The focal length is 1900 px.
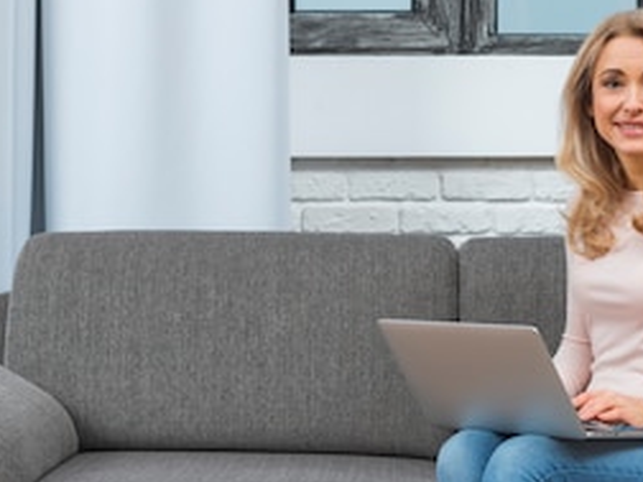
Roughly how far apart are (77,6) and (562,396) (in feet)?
4.88

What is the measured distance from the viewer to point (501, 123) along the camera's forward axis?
3.63 m

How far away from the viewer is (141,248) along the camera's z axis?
325cm

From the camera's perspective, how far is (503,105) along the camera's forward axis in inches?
143

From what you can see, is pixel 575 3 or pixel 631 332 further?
pixel 575 3

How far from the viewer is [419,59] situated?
3.63m

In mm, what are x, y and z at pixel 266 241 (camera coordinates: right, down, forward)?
(-92, 0, 3250)

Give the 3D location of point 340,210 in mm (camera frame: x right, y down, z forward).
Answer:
(37, -59, 3709)

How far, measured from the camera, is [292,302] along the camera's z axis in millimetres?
3186

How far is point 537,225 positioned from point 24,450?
1.29 m

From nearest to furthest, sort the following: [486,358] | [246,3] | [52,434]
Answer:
[486,358], [52,434], [246,3]

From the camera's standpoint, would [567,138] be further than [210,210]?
No

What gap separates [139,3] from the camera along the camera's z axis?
11.6 feet

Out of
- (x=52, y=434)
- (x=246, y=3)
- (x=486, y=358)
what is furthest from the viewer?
(x=246, y=3)

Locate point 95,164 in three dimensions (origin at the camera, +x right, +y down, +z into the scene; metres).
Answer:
(-0.41, -0.14, 3.54)

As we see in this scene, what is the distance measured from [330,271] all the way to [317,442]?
30 centimetres

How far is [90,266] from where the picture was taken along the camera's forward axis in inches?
127

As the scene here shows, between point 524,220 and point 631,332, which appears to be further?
point 524,220

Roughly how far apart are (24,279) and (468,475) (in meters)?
1.02

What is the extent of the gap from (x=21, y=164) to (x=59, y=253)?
0.38 m

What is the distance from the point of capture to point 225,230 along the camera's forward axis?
3.37 meters

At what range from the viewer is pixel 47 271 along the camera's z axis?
128 inches

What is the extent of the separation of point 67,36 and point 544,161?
92 centimetres
